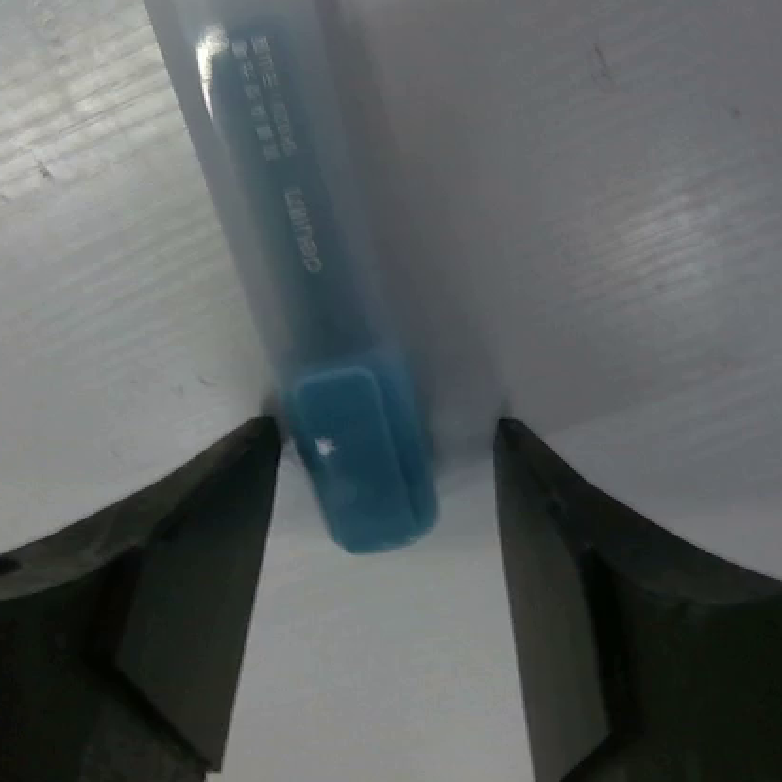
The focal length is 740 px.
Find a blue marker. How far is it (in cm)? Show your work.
Location: (350, 397)
Endpoints: (242, 27), (391, 546)
Apparent size = √((391 − 242)² + (546 − 27)²) = 540 px
True size ≈ 9.5 cm
Depth = focal length × true size ÷ apparent size = 740 × 9.5 ÷ 540 = 13.0 cm
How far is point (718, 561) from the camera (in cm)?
7.8
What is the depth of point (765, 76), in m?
0.116
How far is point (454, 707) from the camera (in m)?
0.188
